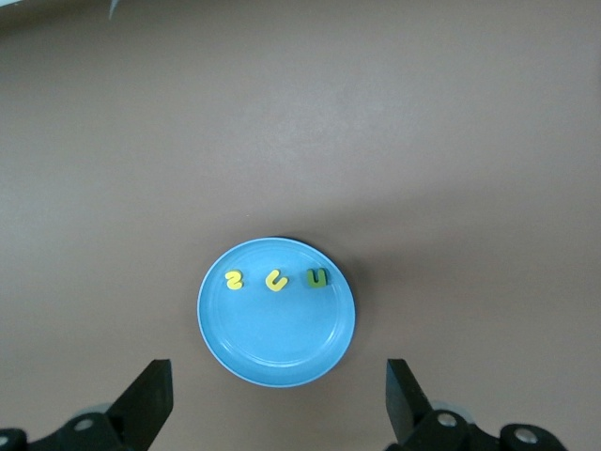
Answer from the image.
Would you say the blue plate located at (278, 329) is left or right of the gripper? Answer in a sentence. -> With respect to the fingers, the blue plate located at (278, 329) is located on the left.
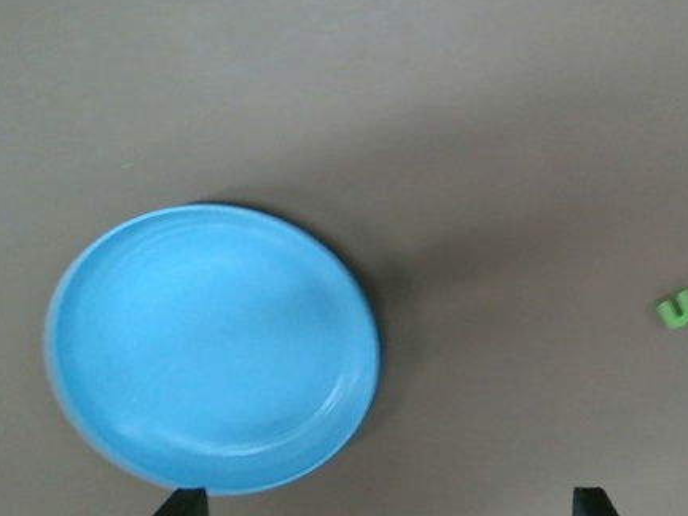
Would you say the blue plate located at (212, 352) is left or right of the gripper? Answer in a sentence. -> With respect to the fingers, the blue plate located at (212, 352) is located on the left.
